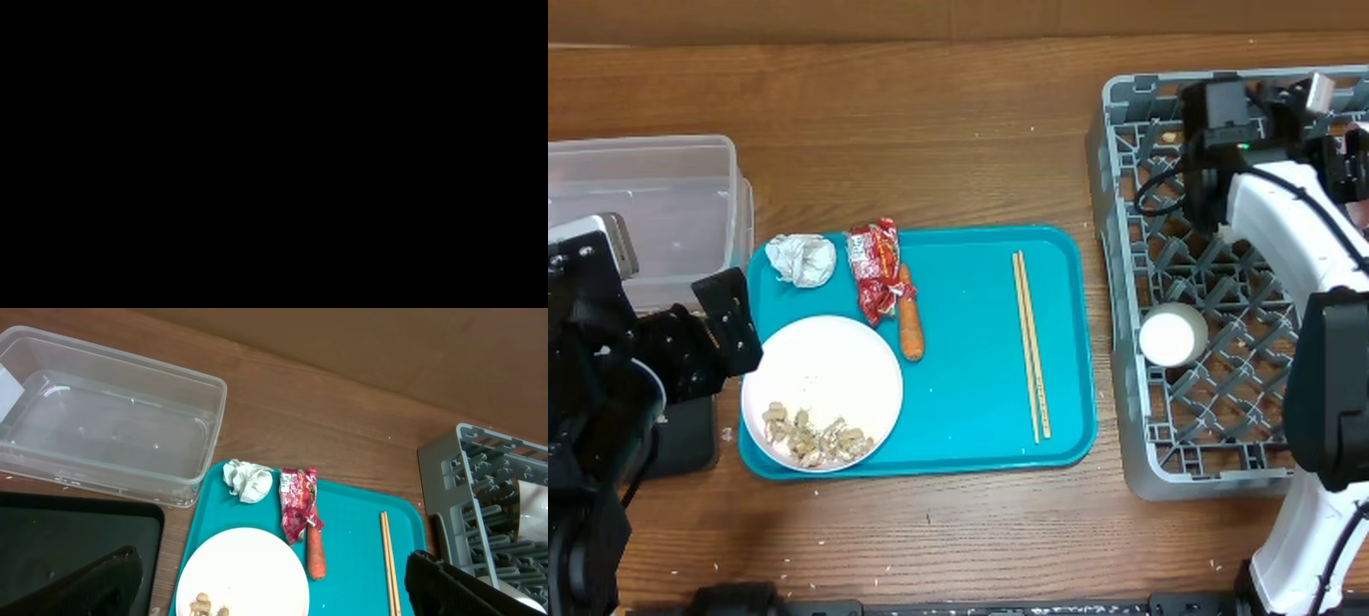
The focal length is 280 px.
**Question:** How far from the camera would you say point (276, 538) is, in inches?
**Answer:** 17.0 inches

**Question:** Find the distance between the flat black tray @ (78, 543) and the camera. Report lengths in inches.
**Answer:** 15.0 inches

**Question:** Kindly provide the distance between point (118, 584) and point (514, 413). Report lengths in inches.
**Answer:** 35.9 inches

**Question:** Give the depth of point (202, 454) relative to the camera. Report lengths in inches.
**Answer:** 19.1 inches

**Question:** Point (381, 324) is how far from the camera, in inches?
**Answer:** 21.7 inches

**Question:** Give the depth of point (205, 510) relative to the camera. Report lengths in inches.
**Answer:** 17.4 inches

